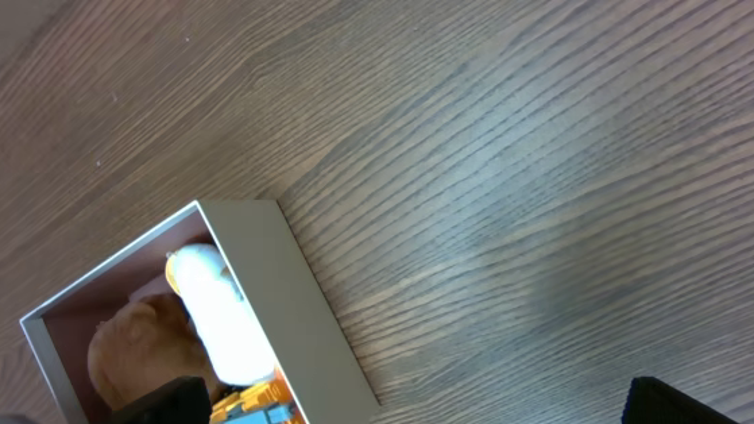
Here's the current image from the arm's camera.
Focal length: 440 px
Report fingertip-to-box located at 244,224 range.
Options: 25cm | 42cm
25cm
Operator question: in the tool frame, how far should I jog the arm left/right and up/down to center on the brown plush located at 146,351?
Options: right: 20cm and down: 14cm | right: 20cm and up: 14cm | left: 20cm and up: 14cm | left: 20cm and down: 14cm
left: 20cm and down: 14cm
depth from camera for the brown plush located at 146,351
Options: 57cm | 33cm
33cm
